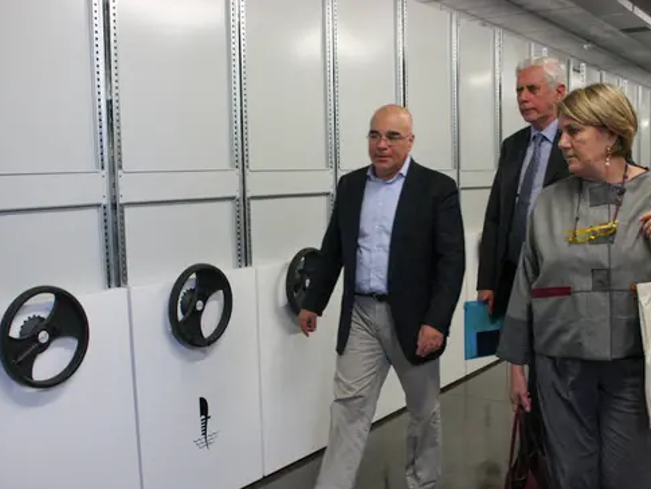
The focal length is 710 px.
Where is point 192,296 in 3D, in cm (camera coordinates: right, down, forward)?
(-58, 23, 310)

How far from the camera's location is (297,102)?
3.75 m

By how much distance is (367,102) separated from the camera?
426 cm

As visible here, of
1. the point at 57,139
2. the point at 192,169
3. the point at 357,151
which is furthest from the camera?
the point at 357,151

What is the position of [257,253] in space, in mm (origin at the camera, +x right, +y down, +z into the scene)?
(-345, 44, 3577)

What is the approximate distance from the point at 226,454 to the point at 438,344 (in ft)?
3.80

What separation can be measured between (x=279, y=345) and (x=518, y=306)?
1.71 meters

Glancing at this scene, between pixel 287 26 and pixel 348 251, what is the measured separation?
1.37 metres

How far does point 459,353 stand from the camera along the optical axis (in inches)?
204

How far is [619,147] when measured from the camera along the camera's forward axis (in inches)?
76.2

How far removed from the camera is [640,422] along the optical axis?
1934 mm

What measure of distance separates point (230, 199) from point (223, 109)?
42 cm

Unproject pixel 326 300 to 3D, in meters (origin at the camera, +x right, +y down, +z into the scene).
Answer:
(0.01, 0.25, 3.19)

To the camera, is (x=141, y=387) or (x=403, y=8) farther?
(x=403, y=8)

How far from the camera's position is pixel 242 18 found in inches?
132

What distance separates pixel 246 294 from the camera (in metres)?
3.38

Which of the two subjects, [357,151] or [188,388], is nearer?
[188,388]

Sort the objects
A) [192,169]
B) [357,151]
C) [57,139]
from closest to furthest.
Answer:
[57,139]
[192,169]
[357,151]

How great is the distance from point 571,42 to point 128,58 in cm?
706

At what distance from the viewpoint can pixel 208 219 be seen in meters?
3.31

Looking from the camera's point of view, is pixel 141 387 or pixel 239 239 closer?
pixel 141 387

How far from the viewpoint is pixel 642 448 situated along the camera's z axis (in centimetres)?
196

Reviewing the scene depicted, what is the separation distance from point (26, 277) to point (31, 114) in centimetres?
59
